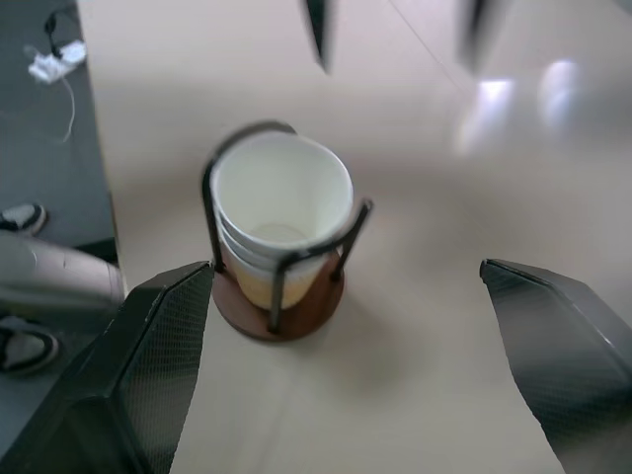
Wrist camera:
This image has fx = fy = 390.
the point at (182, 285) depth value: 8.1 cm
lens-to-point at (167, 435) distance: 7.1 cm
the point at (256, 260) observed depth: 20.5 cm
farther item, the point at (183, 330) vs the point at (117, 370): The point at (183, 330)
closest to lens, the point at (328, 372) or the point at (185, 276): The point at (185, 276)
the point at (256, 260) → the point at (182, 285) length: 12.4 cm
